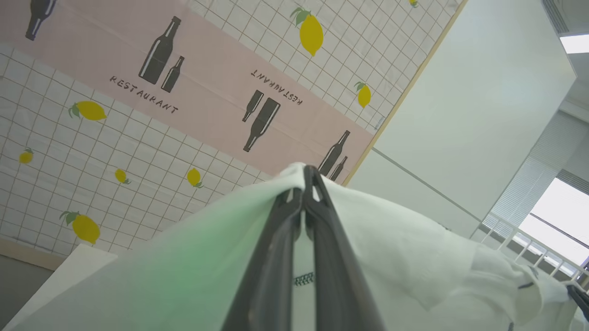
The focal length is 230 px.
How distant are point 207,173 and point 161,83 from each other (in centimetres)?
28.5

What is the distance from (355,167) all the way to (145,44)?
73.0cm

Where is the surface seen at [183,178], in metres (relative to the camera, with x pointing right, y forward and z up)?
(-0.341, 0.689, -0.066)

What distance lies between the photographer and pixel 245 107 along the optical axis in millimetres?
671

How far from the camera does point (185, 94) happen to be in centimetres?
62.7

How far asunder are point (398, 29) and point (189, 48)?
2.063ft

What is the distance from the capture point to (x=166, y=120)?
636 mm

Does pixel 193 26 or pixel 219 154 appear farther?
pixel 219 154

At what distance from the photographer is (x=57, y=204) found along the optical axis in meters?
0.632

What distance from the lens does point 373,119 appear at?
772 mm

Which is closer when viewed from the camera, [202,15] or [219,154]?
[202,15]

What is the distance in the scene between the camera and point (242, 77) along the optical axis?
64.6 centimetres

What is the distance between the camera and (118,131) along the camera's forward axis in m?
0.616

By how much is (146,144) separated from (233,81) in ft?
1.027

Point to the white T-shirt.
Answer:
(390, 239)

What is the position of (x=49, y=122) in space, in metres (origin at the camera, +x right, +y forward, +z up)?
(-0.662, 0.574, 0.093)

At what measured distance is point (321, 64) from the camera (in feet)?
2.230
